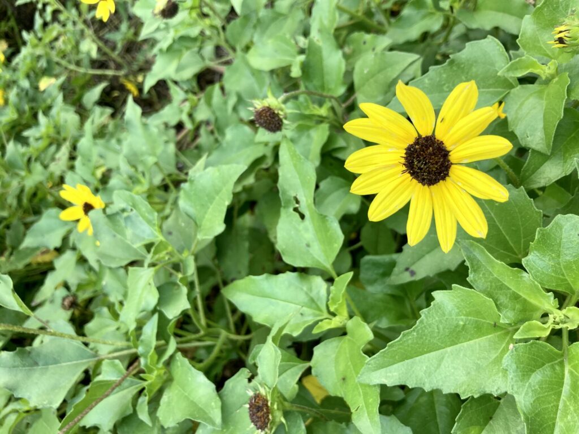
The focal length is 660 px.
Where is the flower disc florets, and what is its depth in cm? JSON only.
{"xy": [427, 160], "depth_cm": 24.8}
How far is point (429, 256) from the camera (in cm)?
28.1
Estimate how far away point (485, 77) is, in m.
0.278
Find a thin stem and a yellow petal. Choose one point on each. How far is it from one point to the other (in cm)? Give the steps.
Thin stem: at (88, 69), depth ≈ 57.7 cm
Yellow petal: at (443, 218), depth ≈ 25.0 cm
Difference in the image plane ≈ 26.8 cm
Depth difference = 57.7 - 25.0 = 32.7 cm
Total distance = √(difference in the image plane² + depth difference²) = √(26.8² + 32.7²) = 42.3 cm
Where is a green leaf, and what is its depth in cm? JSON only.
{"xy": [452, 343], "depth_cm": 23.4}
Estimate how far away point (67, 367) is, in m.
0.312
